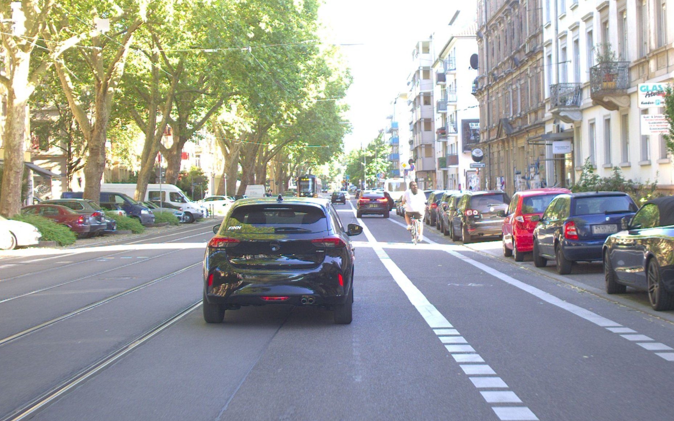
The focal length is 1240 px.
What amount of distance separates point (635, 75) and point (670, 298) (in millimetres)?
30963

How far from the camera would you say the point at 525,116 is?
71937 mm

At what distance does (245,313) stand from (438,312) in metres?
3.05

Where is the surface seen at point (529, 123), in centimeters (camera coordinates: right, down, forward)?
(1074, -481, 6917)

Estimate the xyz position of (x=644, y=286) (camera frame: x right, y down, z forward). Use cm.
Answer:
(434, 107, 1759)

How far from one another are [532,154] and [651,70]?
1132 inches

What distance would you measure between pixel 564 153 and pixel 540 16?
1221cm

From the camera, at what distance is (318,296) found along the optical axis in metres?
13.1

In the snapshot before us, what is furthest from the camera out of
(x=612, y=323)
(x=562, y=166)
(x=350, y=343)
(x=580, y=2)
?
(x=562, y=166)

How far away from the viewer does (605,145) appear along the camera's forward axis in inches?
1984

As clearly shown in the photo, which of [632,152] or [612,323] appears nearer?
[612,323]

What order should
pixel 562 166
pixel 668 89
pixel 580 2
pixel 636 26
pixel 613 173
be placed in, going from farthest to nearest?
pixel 562 166
pixel 580 2
pixel 613 173
pixel 636 26
pixel 668 89

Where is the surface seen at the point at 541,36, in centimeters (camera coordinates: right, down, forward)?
(1049, -890, 6387)

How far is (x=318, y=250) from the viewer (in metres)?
13.2

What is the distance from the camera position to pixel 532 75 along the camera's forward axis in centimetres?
6875

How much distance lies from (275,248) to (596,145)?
39.9m

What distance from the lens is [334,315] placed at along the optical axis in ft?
44.8

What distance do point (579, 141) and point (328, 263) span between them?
138 ft

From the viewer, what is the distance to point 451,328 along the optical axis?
545 inches

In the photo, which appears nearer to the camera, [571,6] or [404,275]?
[404,275]

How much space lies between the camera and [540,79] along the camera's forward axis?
64575 millimetres

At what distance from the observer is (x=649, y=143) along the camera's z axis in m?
42.3

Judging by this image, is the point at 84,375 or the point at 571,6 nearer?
the point at 84,375
